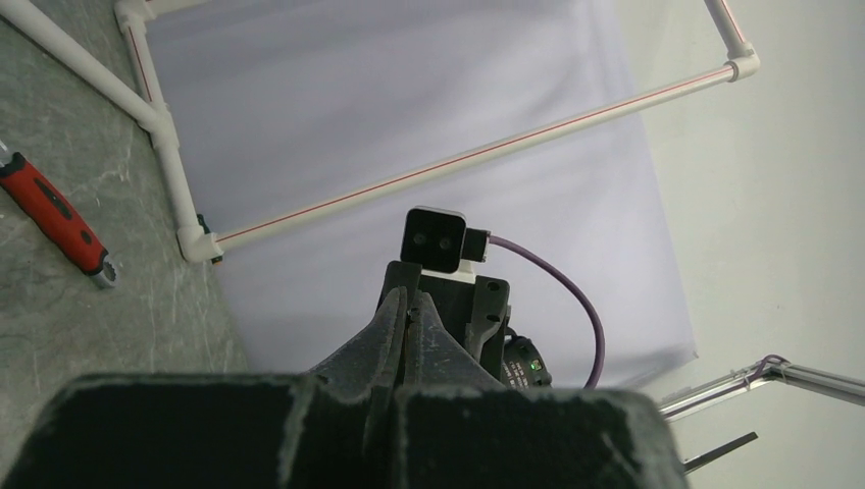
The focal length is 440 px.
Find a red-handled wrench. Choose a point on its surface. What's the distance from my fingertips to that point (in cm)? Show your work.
Where the fingertips would meet: pixel (413, 299), depth ≈ 14.9 cm
Red-handled wrench: pixel (43, 203), depth ≈ 34.3 cm
Ahead = object depth - fingertip depth = 34.3 - 14.9 = 19.4 cm
Right of the fingertips ≈ -30.0 cm
Down from the fingertips ≈ -5.2 cm
Distance = √(ahead² + right² + down²) = √(19.4² + (-30.0)² + (-5.2)²) = 36.1 cm
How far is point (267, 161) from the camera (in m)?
0.771
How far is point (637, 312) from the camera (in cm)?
93.2
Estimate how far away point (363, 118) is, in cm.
79.2
